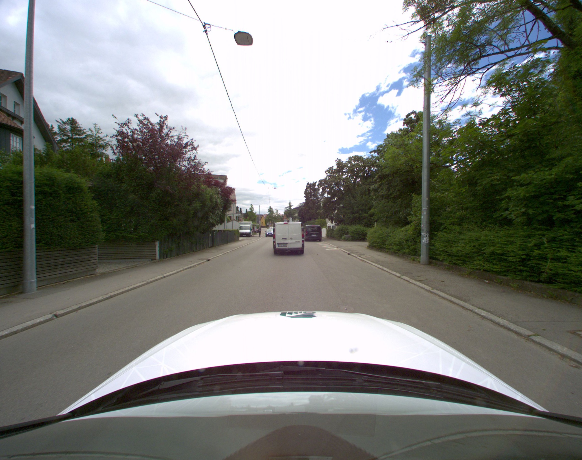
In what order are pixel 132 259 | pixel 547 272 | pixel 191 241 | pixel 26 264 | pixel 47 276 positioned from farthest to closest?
pixel 191 241 → pixel 132 259 → pixel 47 276 → pixel 26 264 → pixel 547 272

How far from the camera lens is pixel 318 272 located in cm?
741

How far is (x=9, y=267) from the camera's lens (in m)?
5.04

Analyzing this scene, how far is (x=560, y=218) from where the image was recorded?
15.6 ft

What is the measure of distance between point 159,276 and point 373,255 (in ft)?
33.4

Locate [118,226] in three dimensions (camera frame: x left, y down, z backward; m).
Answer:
(8.01, -0.12, -9.88)

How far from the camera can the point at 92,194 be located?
7.06m

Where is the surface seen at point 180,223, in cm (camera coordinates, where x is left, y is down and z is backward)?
(636, -27, -1210)

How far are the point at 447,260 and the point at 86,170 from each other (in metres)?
15.0

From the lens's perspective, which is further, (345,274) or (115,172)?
(115,172)

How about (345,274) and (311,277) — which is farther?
(345,274)

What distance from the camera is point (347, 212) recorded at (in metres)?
27.9

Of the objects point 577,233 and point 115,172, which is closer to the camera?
point 577,233

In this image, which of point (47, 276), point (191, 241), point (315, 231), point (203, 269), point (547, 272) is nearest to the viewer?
point (547, 272)

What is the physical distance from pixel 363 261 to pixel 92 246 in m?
10.5

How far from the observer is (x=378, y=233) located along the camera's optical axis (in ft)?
46.1

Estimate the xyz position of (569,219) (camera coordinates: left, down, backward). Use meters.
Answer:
(-5.76, -0.19, -4.57)

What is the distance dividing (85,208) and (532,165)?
12880 millimetres

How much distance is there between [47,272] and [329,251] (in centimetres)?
1237

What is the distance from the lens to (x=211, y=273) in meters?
7.72

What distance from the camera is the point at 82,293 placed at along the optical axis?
5.25 meters

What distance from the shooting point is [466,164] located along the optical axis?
7.89m

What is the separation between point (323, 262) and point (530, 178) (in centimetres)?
685
